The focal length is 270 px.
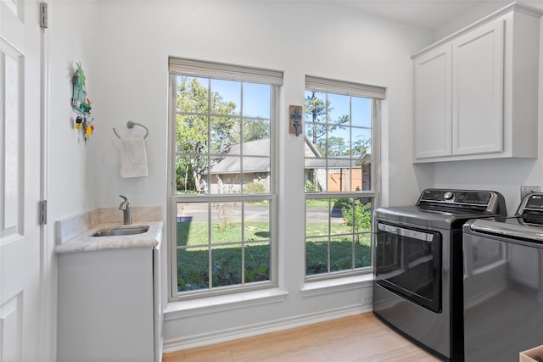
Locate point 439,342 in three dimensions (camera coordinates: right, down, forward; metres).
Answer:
(1.14, 1.10, 1.87)

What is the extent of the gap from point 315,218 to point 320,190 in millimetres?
262

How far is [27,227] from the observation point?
1109 millimetres

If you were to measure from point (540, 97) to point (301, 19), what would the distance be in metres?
1.92

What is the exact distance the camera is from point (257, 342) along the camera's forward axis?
81.8 inches

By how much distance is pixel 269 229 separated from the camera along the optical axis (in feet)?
7.84

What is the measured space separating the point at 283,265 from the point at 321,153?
3.46 feet

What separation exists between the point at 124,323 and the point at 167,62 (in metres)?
1.68

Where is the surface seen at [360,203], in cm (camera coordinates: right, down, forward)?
(87, 23, 270)

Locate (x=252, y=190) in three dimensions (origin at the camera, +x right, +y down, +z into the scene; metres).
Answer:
(-0.16, 0.08, 2.33)

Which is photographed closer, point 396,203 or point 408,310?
point 408,310

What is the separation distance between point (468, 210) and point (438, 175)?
27.0 inches

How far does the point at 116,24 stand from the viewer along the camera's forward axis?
1880 millimetres

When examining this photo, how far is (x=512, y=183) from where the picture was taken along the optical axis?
2.20 metres

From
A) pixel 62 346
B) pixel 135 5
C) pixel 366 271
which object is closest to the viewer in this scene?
pixel 62 346

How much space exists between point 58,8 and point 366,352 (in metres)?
2.76

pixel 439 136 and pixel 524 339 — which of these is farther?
pixel 439 136

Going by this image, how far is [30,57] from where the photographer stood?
1130 mm

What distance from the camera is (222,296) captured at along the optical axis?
7.18 feet

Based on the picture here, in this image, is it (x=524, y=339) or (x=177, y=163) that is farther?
(x=177, y=163)

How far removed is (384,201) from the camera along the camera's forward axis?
2.69m

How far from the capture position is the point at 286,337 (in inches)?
84.0

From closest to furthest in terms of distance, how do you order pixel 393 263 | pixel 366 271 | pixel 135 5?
pixel 135 5
pixel 393 263
pixel 366 271
